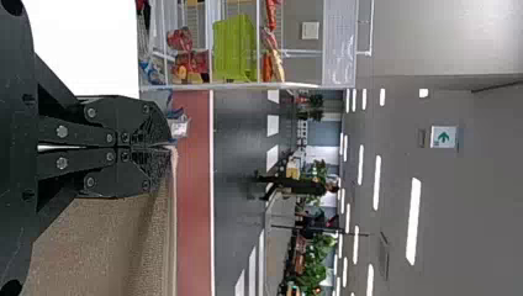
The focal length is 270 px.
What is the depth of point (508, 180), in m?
2.046
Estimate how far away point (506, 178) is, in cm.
207.7
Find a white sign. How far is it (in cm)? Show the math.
Pixel: (443, 135)
Edge pixels: (431, 136), (457, 136)
Span in pixels = 457 − 431 = 26 px
True span ≈ 25.0 cm
Depth = focal length × true span / span in pixels = 270 × 25.0 / 26 = 259.6 cm
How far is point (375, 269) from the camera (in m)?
5.975
